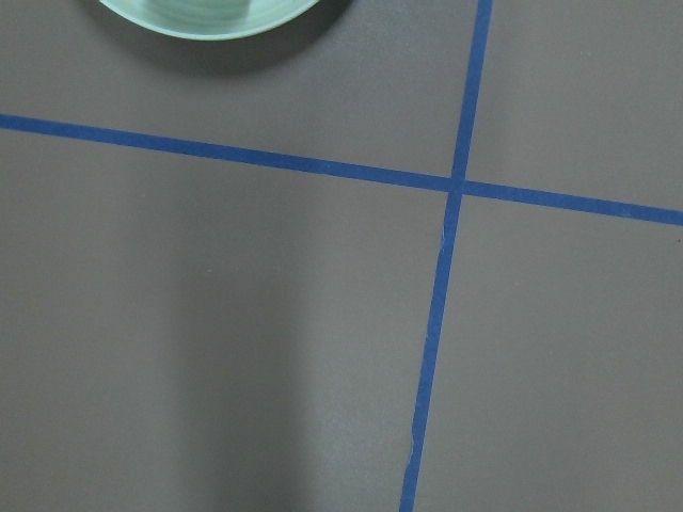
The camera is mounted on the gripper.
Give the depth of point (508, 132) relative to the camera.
355 millimeters
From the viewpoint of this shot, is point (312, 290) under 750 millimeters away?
yep
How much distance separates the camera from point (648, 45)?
351 millimeters
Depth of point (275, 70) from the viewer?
352 millimeters
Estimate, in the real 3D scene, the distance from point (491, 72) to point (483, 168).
68 millimeters
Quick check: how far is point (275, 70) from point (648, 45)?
267 millimeters
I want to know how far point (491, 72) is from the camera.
352 millimeters
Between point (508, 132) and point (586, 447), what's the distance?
241 millimeters
